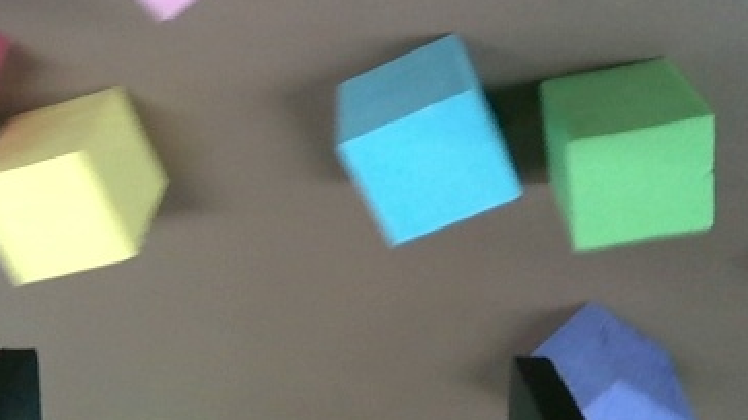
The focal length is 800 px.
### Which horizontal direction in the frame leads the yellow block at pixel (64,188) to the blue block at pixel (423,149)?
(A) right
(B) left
(A)

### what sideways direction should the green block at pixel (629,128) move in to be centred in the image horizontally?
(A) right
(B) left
(B)

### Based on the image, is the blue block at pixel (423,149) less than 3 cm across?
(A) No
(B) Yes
(A)

